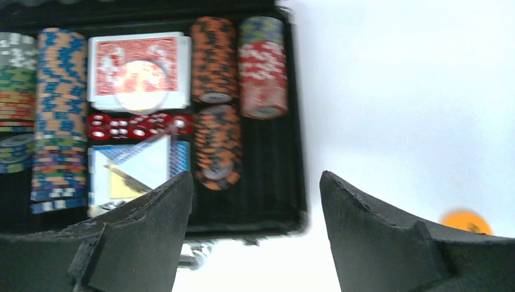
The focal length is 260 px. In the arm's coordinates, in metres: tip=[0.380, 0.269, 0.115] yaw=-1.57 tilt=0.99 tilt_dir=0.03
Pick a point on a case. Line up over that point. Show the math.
Case: pixel (254, 211)
Where the gripper would land: (261, 174)
Gap right in the picture ≈ -0.006 m
Gap up in the picture ≈ -0.033 m
Picture right, in the arm's axes = (cos(yaw), sin(yaw)) = (cos(-1.57), sin(-1.57)) = (0.001, -1.000)
Picture up, in the arm's axes = (-sin(yaw), cos(yaw)) = (1.000, 0.001)
Move = gap right · picture right + gap up · picture up = -0.006 · (0.001, -1.000) + (-0.033) · (1.000, 0.001) = (-0.033, 0.006) m
New position = tip + move = (0.380, 0.269) + (-0.033, 0.006) = (0.347, 0.275) m
Length of the move = √((-0.033)² + 0.006²) = 0.034 m
Already lined up (within 0.02 m)? 0.034 ≥ 0.02, so no
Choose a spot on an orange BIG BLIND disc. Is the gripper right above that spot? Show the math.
Orange BIG BLIND disc: pixel (464, 220)
Where the gripper would land: (261, 174)
Gap right in the picture ≈ 0.192 m
Gap up in the picture ≈ -0.043 m
Picture right, in the arm's axes = (cos(yaw), sin(yaw)) = (cos(-1.57), sin(-1.57)) = (0.001, -1.000)
Picture up, in the arm's axes = (-sin(yaw), cos(yaw)) = (1.000, 0.001)
Move = gap right · picture right + gap up · picture up = 0.192 · (0.001, -1.000) + (-0.043) · (1.000, 0.001) = (-0.043, -0.192) m
New position = tip + move = (0.380, 0.269) + (-0.043, -0.192) = (0.337, 0.077) m
Length of the move = √((-0.043)² + (-0.192)²) = 0.197 m
Lined up (within 0.02 m)? 0.197 ≥ 0.02, so no
